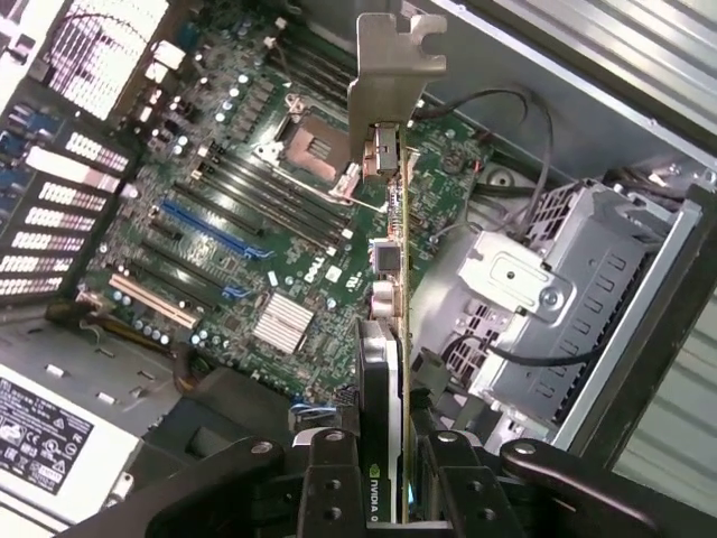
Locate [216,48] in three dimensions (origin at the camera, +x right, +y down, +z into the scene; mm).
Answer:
(-132, -212, 410)

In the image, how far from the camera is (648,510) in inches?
3.03

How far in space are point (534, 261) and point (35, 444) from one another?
1.189 feet

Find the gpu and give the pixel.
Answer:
(389, 281)

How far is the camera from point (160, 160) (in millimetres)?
411

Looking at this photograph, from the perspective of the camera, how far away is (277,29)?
396 mm

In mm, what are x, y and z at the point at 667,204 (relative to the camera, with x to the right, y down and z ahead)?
(215, -49, 303)

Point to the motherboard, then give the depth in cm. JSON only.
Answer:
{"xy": [281, 270], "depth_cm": 41.6}

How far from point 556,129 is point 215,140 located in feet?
0.975

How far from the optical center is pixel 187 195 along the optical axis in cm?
40.2

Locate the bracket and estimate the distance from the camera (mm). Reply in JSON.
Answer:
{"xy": [392, 67], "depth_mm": 111}

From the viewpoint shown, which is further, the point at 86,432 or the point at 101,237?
the point at 101,237

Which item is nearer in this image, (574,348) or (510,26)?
(510,26)

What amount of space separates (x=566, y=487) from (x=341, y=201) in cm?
34.9

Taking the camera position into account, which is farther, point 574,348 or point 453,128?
point 453,128

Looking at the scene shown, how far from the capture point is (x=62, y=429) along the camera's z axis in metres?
0.269

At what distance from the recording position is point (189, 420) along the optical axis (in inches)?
11.47

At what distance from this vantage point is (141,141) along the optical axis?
0.409m

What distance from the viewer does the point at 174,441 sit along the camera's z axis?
278mm

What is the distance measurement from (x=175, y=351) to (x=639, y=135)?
397 millimetres
